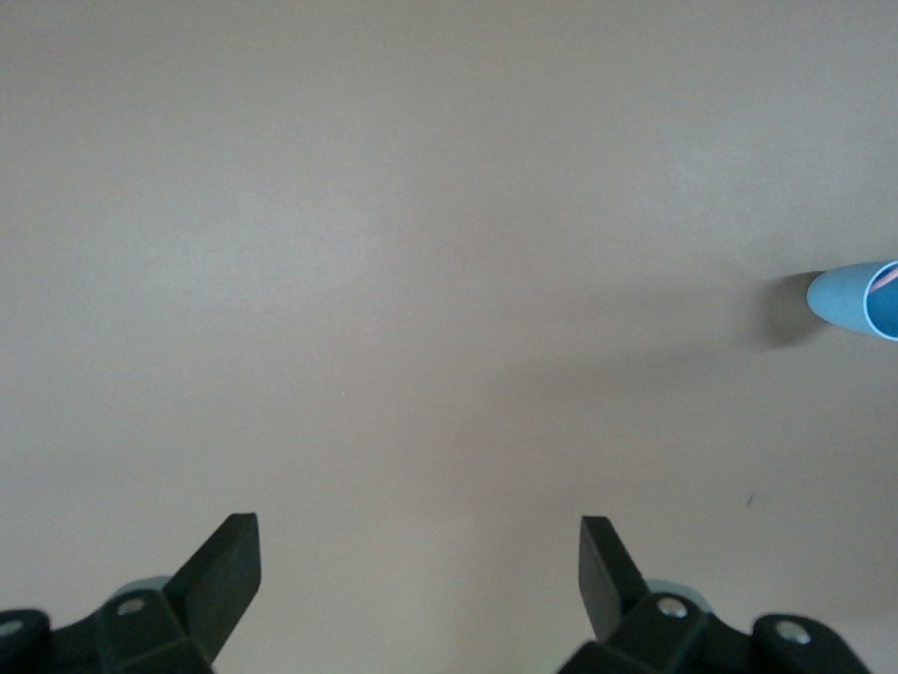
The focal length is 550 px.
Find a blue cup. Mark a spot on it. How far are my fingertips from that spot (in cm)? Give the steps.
Where the fingertips would meet: at (419, 548), depth ≈ 16.4 cm
Blue cup: at (843, 301), depth ≈ 55.0 cm
Forward = object depth − fingertip depth = 55.0 − 16.4 = 38.6 cm
Right of the fingertips ≈ 40.9 cm
Down from the fingertips ≈ -10.5 cm
Distance = √(forward² + right² + down²) = √(38.6² + 40.9² + (-10.5)²) = 57.2 cm
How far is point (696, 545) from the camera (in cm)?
65.4
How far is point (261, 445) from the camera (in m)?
0.636
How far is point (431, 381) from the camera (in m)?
0.626
